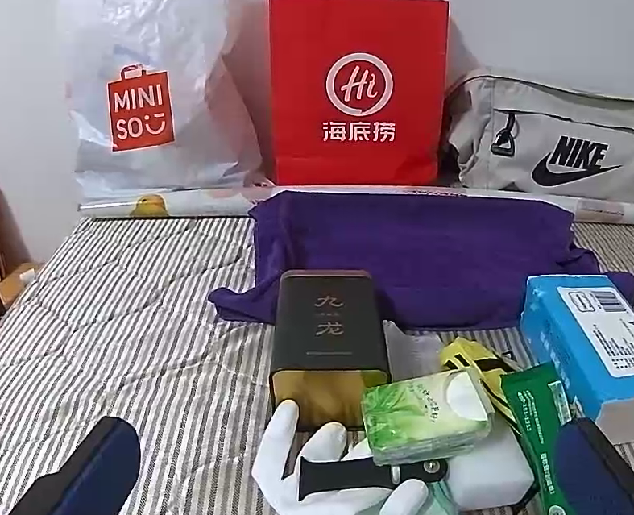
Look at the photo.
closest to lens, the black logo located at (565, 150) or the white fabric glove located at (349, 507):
the white fabric glove
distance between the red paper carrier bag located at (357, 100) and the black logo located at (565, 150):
292 millimetres
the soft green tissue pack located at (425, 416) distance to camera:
280 millimetres
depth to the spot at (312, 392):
323 millimetres
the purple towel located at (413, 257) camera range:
536 millimetres
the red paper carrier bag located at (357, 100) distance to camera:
618 millimetres
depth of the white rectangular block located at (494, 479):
269 millimetres
